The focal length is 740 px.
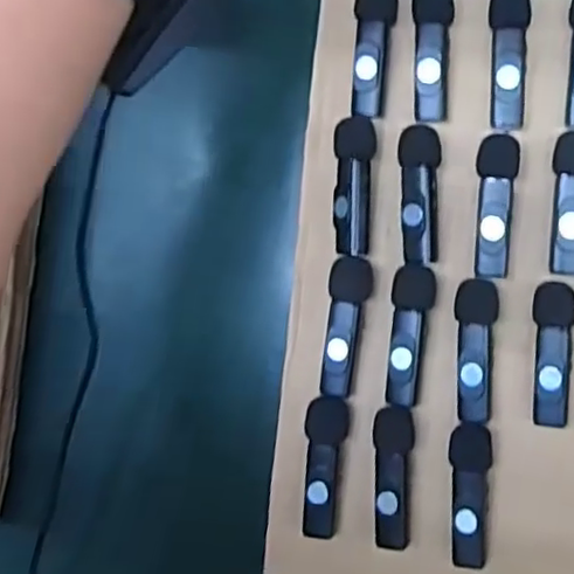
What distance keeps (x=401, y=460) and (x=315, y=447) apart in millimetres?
41

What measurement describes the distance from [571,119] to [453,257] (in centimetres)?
8.4

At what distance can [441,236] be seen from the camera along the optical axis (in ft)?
1.136

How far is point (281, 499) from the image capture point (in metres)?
0.366

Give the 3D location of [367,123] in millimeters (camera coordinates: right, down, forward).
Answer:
(39, -78, 345)

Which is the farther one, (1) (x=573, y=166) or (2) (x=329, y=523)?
(2) (x=329, y=523)

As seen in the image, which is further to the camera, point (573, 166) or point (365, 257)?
point (365, 257)

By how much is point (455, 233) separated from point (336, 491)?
13.5 centimetres

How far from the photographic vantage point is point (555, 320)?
31.7 centimetres

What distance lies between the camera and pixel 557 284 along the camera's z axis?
31.6cm

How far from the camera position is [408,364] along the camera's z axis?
0.336 metres

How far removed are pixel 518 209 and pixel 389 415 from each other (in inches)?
4.47

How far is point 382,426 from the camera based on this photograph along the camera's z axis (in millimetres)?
342

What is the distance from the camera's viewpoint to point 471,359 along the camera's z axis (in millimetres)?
326

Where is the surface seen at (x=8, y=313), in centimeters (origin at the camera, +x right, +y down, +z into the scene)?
(-14.4, 1.4, 41.9)

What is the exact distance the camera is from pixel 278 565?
36.8 cm

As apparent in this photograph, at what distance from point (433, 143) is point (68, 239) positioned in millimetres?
214

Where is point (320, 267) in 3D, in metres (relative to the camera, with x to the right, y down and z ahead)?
(0.018, -0.010, 0.366)

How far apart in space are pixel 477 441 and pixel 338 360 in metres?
0.074

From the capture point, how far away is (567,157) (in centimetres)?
31.3
